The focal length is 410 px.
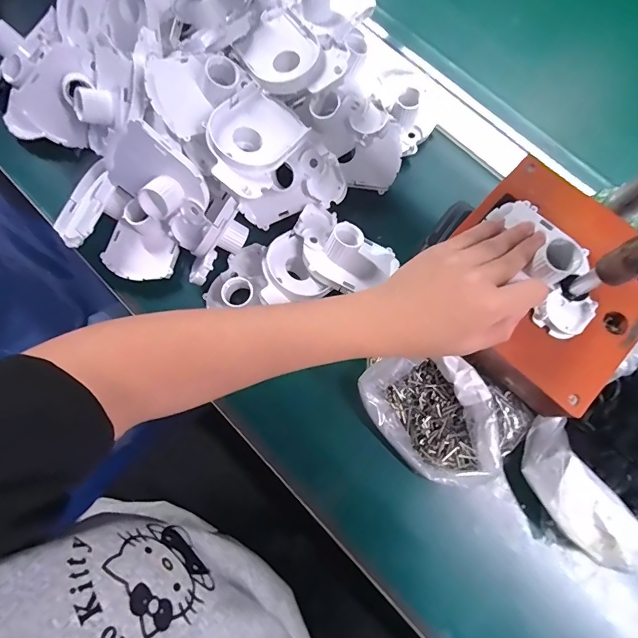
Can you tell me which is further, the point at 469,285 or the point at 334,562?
the point at 334,562

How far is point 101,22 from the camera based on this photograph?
361 mm

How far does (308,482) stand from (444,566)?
127 mm

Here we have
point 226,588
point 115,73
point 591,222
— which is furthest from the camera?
point 115,73

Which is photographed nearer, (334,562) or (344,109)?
(344,109)

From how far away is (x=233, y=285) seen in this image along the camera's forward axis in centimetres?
35.3

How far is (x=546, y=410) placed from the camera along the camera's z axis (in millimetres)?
325

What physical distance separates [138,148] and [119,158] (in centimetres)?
1.8

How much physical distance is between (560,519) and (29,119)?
568 mm

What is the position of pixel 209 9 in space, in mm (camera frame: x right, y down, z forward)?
(-91, -259, 341)

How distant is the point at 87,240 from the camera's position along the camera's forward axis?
1.187 feet

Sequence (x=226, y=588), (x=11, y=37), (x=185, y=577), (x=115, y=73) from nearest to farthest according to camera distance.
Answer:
(x=185, y=577) < (x=226, y=588) < (x=115, y=73) < (x=11, y=37)

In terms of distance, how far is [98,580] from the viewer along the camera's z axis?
0.210m

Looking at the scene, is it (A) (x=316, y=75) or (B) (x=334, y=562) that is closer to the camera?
(A) (x=316, y=75)

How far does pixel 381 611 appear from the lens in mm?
429

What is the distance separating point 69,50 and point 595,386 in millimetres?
519

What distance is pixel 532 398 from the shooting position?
32.9 centimetres

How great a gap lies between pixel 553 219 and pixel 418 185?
0.137 metres

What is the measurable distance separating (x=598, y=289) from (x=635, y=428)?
114 millimetres

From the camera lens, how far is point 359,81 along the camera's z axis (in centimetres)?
39.6

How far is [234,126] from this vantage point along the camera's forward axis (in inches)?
12.82

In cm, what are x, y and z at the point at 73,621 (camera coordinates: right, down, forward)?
(-11.5, 14.2, 19.1)

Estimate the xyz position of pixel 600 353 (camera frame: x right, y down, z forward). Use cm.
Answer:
(20.1, 2.4, 29.1)
